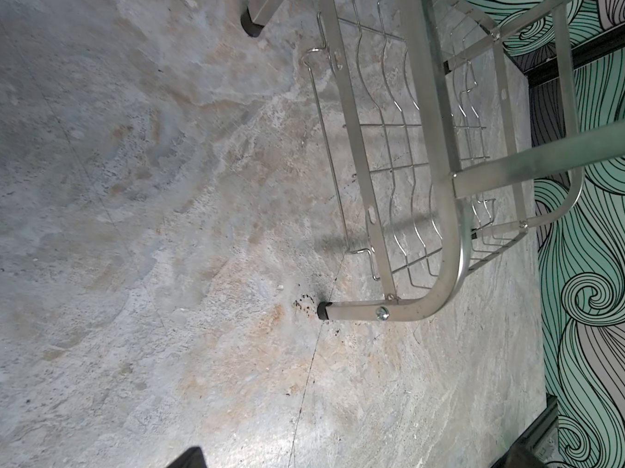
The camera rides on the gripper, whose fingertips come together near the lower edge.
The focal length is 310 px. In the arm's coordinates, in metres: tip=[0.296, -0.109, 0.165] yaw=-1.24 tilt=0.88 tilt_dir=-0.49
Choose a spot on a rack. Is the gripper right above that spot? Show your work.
Rack: at (428, 124)
Going straight down, the gripper lands at: (197, 379)
Offset right in the image ~ 0.063 m
Offset up in the image ~ 0.130 m
Image right, in the arm's axes = (cos(yaw), sin(yaw)) = (cos(-1.24), sin(-1.24)) = (0.325, -0.946)
Image up, in the arm's axes = (-sin(yaw), cos(yaw)) = (0.946, 0.325)
Move = offset right * image right + offset up * image up = 0.063 * (0.325, -0.946) + 0.130 * (0.946, 0.325) = (0.143, -0.017) m
Goal = tip + move = (0.296, -0.109) + (0.143, -0.017) = (0.439, -0.126) m
Length of the move = sqrt(0.143**2 + (-0.017)**2) = 0.144 m
Lined up (within 0.02 m)? 0.144 >= 0.02, so no
